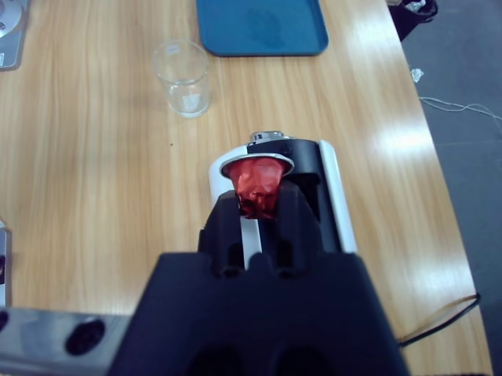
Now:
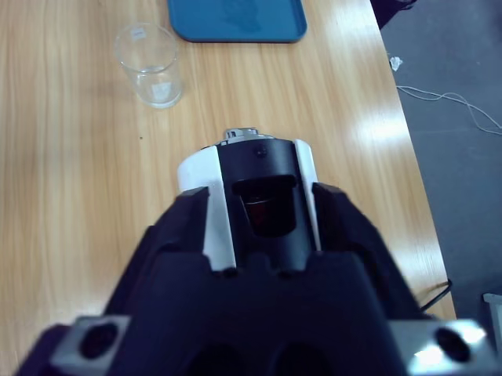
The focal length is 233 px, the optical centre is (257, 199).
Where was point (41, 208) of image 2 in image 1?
[79, 207]
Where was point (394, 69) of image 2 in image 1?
[415, 80]
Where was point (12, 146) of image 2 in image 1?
[55, 149]
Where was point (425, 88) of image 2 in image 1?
[448, 100]
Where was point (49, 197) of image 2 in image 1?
[86, 197]
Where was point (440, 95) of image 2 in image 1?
[464, 106]
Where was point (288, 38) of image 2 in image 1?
[310, 52]
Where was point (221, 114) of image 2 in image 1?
[246, 123]
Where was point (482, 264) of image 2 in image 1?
out of view
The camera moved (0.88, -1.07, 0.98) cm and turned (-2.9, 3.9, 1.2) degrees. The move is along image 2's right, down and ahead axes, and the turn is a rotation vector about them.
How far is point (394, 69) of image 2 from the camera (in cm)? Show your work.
Match in image 1: (415, 80)
Lens distortion: small
Without the rotation = (415, 80) rotated by (2.9, -3.9, -1.2) degrees = (394, 67)
Parallax in y = 67 - 69 = -2 px, too small to triangulate
Depth by eye: about 143.5 cm
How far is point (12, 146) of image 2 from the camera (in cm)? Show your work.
Match in image 1: (55, 149)
Lens distortion: too large to triangulate
Depth by eye: about 30.1 cm
